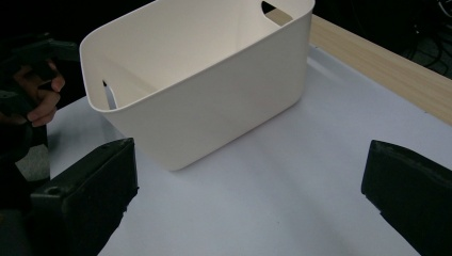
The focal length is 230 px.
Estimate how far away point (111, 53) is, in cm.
33.6
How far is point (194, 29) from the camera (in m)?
0.376
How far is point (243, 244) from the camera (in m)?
0.255
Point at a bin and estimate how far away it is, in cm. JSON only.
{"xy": [203, 80], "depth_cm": 22.4}
